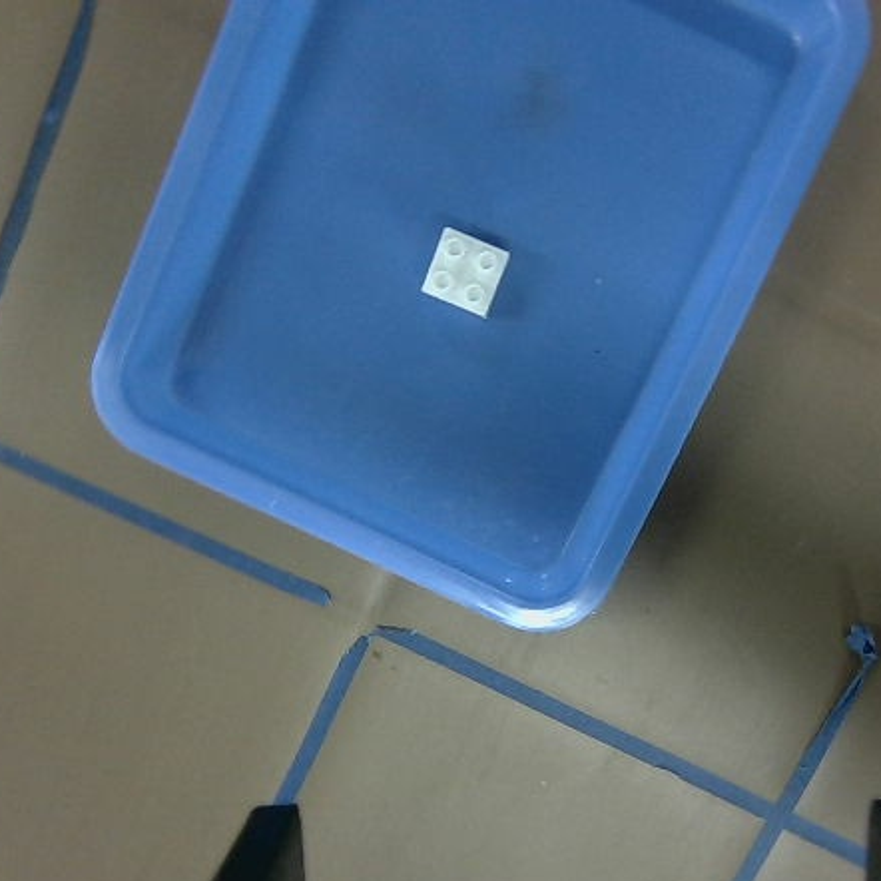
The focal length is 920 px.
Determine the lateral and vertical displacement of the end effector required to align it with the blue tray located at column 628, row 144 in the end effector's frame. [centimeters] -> The sideways and vertical offset from the gripper's axis to the blue tray located at column 628, row 144 is 3.9 cm to the right and 18.7 cm up.
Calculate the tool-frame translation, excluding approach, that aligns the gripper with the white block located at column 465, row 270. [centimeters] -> You'd move 3.9 cm to the left and 12.5 cm up.
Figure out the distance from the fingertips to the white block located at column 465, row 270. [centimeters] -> 31.8 cm, roughly.
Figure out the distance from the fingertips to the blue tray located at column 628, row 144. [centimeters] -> 36.2 cm, roughly.
